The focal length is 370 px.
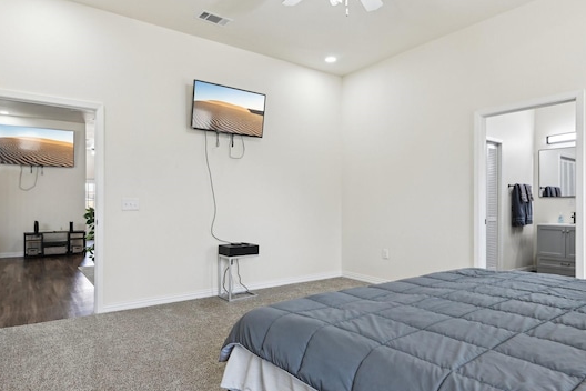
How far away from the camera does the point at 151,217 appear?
12.6 feet

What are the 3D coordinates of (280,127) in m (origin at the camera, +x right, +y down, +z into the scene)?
(-0.17, -0.89, 4.88)

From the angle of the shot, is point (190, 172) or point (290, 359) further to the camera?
point (190, 172)

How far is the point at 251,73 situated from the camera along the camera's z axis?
15.2 ft

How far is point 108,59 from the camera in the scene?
3.62 m

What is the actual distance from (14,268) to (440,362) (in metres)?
6.97

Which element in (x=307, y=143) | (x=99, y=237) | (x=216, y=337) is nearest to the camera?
(x=216, y=337)

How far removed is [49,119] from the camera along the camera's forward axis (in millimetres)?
7459

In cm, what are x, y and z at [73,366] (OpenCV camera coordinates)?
(-144, 112, 236)

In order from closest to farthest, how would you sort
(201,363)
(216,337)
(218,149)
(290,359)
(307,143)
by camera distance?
(290,359), (201,363), (216,337), (218,149), (307,143)

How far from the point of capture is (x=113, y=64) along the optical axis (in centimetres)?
365

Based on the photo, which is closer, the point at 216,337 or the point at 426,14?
the point at 216,337

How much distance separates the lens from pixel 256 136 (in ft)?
14.9

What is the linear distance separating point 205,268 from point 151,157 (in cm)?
137

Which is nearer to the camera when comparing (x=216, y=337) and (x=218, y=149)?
(x=216, y=337)

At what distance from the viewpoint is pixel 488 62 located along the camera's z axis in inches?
154

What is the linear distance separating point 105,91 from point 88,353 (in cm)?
241

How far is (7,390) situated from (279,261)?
3175 mm

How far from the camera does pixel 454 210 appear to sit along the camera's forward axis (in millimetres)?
4212

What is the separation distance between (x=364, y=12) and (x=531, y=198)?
3.99 meters

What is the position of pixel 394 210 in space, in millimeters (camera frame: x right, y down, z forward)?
(1271, 191, 4798)

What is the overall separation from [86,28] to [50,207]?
210 inches

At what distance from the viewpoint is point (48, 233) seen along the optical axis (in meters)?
7.29
